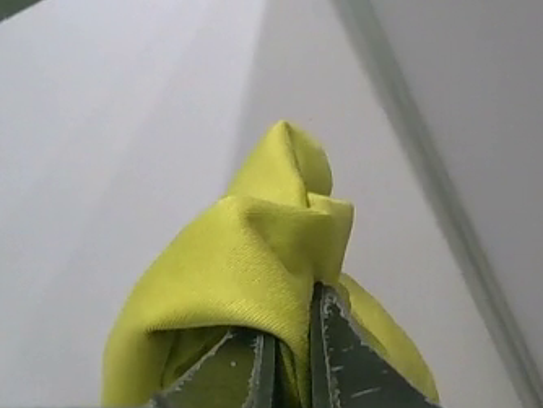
Can the camera see the cloth right now? Reply YES or NO. -> YES
